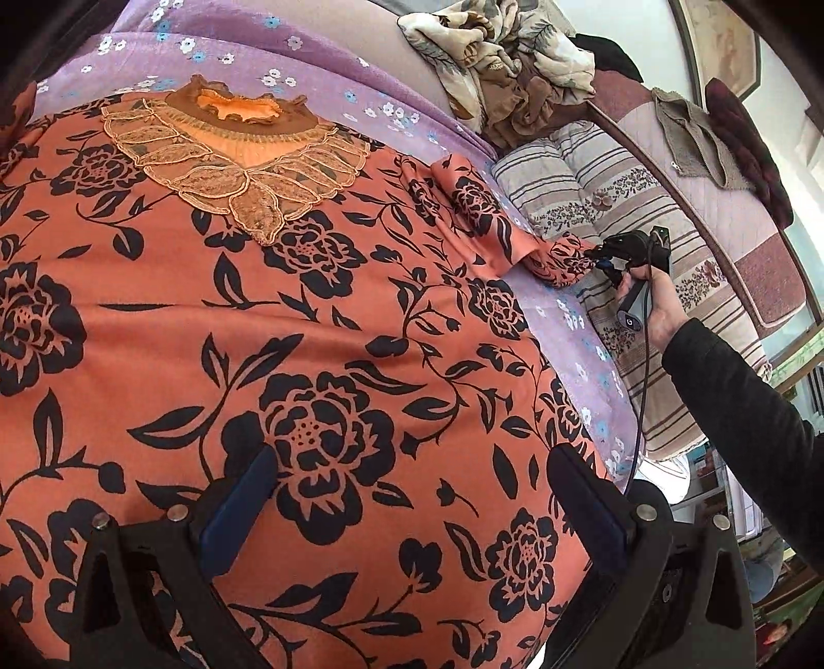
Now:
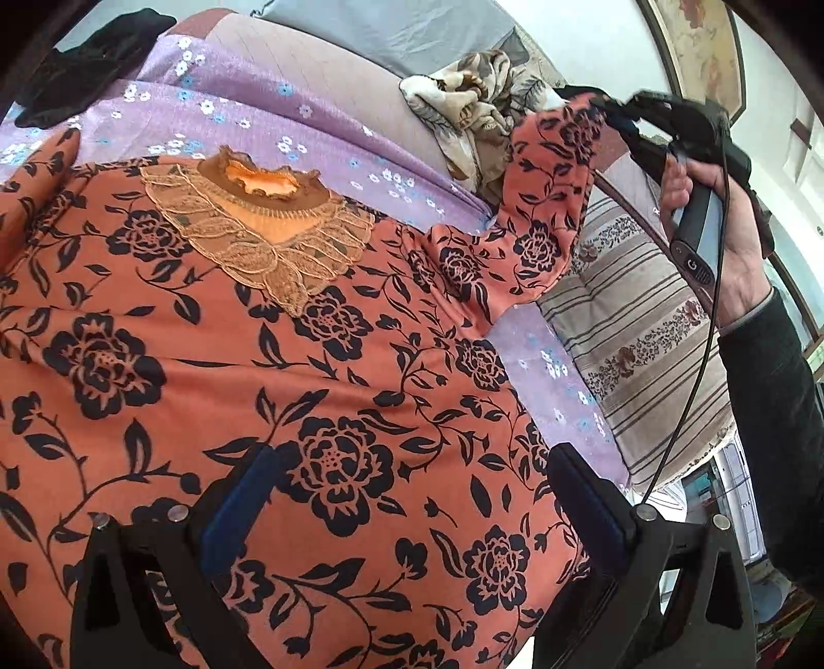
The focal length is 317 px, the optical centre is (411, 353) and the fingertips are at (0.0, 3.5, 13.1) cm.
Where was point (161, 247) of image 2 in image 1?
[109, 179]
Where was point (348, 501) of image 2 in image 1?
[330, 493]
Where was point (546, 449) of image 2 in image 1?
[572, 410]
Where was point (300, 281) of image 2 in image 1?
[276, 205]
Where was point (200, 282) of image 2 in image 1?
[148, 212]
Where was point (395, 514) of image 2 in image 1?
[398, 506]
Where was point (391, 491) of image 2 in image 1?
[392, 474]
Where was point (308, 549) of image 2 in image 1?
[276, 565]
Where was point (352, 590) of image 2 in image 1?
[341, 616]
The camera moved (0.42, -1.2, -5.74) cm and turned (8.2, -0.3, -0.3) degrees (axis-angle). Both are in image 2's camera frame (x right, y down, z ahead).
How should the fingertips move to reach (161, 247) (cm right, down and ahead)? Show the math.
Match in image 1: (109, 179)
Lens distortion: too large to triangulate
Estimated depth ≈ 17.6 cm
Right of the camera ≈ -19.1 cm
Down from the camera ≈ -8.1 cm
Offset = (right, down, depth) - fingertips = (-19.1, -8.1, 17.6) - (0.0, 3.5, 13.1) = (-19.1, -11.6, 4.5) cm
Between the fingers? no
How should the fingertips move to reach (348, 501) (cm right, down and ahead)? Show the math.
Match in image 1: (330, 493)
Lens distortion: too large to triangulate
Estimated depth ≈ 16.5 cm
Right of the camera ≈ -3.6 cm
Down from the camera ≈ 8.5 cm
Offset = (right, down, depth) - fingertips = (-3.6, 8.5, 16.5) - (0.0, 3.5, 13.1) = (-3.6, 5.0, 3.4) cm
Between the fingers? no
